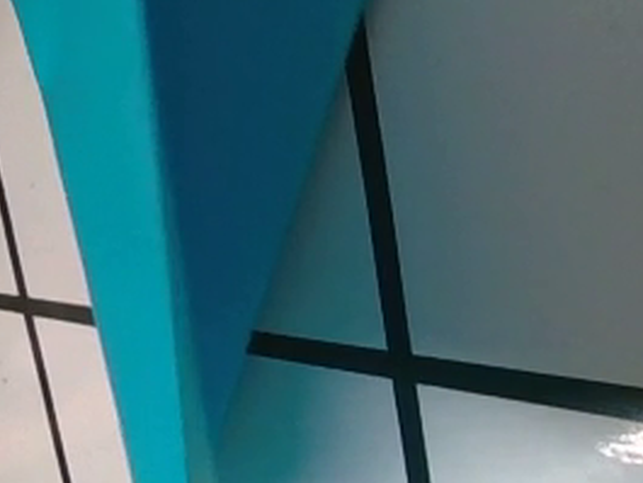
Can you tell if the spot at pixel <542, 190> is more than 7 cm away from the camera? yes
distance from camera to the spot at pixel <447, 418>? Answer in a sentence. In camera coordinates, the spot at pixel <447, 418> has a depth of 12.4 cm.
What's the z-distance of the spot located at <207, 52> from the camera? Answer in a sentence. The spot located at <207, 52> has a depth from the camera of 11.5 cm.
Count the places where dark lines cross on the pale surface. There are two places where dark lines cross.
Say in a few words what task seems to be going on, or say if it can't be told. Unclear; possibly handling a teal object
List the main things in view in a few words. teal object, pale surface, dark lines
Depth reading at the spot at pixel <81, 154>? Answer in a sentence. By my estimate, the spot at pixel <81, 154> is 15.3 cm from the camera.
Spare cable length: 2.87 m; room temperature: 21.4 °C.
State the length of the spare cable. The spare cable is 2.87 m long.
